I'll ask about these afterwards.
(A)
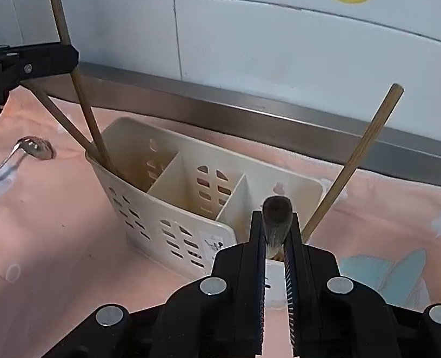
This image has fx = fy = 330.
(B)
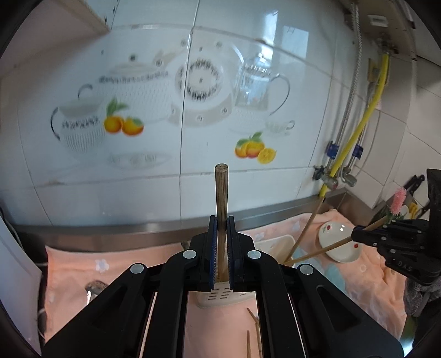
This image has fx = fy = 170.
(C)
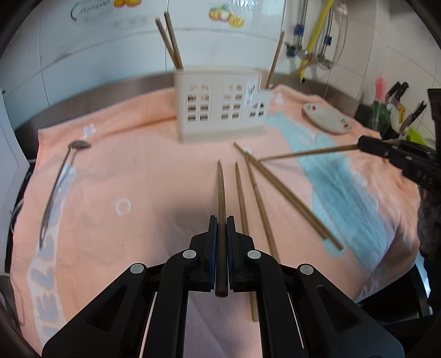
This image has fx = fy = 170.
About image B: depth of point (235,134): 29.4cm
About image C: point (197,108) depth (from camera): 27.5cm
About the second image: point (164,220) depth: 33.8cm
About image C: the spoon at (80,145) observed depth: 25.2cm
